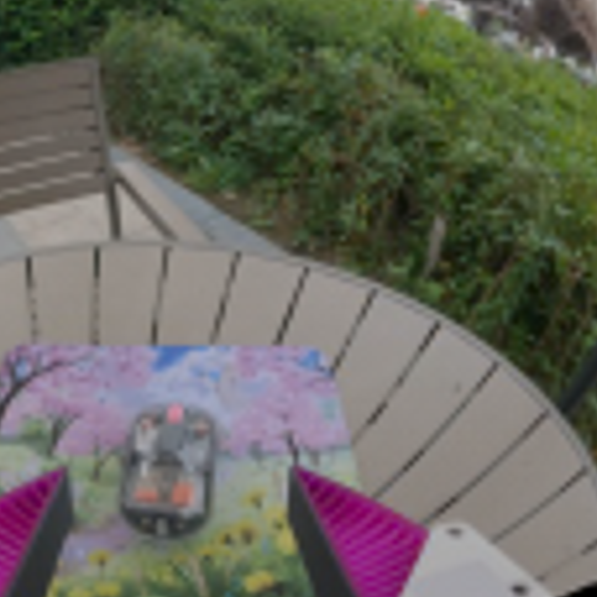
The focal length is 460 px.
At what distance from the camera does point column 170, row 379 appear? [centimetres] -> 33.5 cm.
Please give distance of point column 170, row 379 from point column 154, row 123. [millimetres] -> Straight line: 2246 mm.
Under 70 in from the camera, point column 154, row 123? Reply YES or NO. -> NO
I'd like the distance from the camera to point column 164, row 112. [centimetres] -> Around 218.4 cm.
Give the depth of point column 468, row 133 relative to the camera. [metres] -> 1.664 m, roughly.
